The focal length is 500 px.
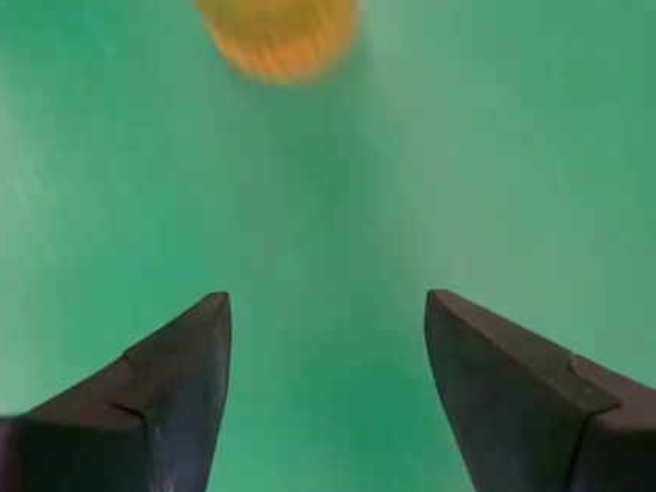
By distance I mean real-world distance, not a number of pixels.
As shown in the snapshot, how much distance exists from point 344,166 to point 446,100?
46mm

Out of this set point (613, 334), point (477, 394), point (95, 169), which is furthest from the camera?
point (95, 169)

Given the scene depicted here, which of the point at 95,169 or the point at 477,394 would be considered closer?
the point at 477,394

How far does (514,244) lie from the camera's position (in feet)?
0.596

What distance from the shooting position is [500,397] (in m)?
0.081

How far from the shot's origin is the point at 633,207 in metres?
0.180

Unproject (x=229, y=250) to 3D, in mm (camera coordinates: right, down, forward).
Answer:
(-38, 2, 190)

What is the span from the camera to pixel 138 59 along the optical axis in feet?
0.685

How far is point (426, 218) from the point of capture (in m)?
0.186

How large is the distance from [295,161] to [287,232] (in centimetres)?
2.8

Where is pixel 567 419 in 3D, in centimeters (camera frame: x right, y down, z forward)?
(3.0, 2.2, 6.6)

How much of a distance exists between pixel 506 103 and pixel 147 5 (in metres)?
0.156

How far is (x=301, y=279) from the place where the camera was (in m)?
0.186

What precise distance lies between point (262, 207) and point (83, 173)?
0.261ft

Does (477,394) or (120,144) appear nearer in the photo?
(477,394)

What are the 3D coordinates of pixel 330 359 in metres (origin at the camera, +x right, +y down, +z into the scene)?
(0.000, 0.040, 0.180)

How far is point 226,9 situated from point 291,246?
0.084m

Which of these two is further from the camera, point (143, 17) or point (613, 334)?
point (143, 17)

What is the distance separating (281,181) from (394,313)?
0.065 meters

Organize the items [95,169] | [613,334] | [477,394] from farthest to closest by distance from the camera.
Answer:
[95,169]
[613,334]
[477,394]

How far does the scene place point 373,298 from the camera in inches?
7.17

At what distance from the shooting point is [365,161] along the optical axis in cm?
19.2

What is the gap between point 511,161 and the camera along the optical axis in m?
0.187
